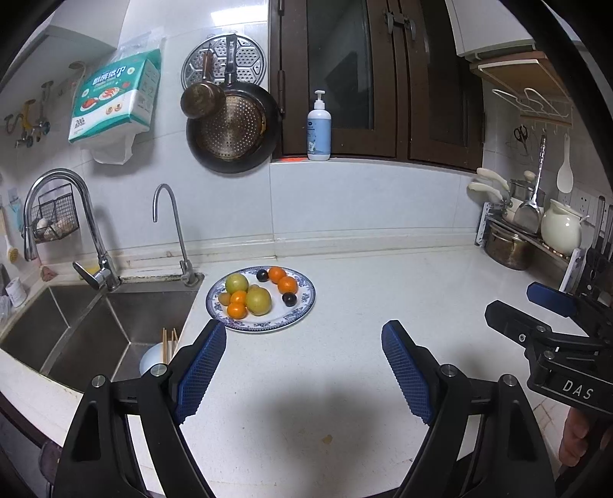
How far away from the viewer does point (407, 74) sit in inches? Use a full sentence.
The camera is separated from point (407, 74) by 19.3 inches.

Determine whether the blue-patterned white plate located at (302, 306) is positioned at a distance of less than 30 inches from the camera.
yes

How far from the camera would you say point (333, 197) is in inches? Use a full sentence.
The depth of point (333, 197) is 23.1 inches.

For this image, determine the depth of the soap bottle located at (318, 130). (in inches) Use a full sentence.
Measured from the camera, the soap bottle located at (318, 130) is 20.0 inches away.

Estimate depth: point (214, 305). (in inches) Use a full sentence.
Along the camera's viewing axis, point (214, 305) is 16.7 inches out.

